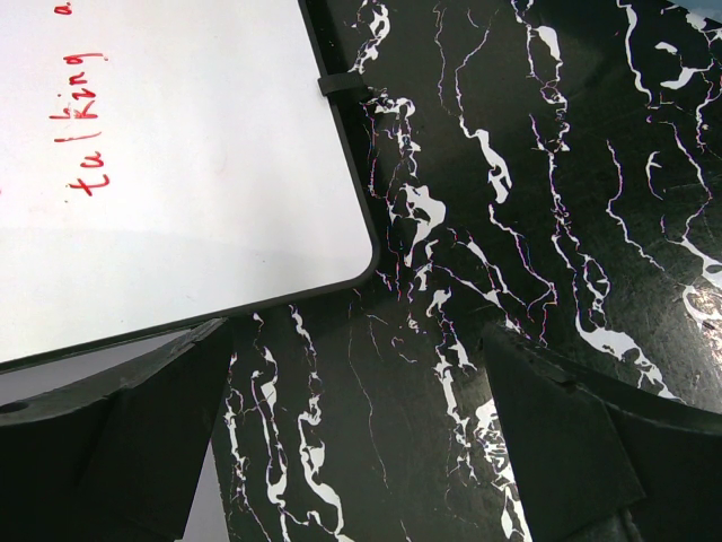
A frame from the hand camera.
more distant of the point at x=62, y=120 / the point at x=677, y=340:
The point at x=62, y=120
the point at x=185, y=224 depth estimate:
270 millimeters
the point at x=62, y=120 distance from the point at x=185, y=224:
105 millimeters
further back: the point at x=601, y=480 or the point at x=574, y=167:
The point at x=574, y=167
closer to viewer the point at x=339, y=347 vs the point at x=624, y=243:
The point at x=624, y=243
